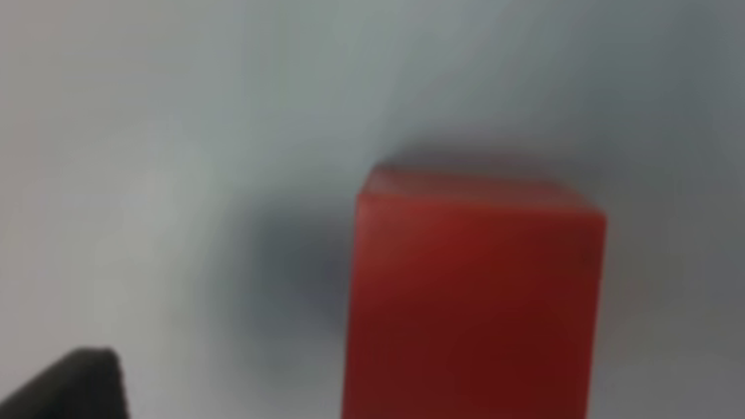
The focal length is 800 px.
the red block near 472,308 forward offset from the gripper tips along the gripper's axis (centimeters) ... 1.5
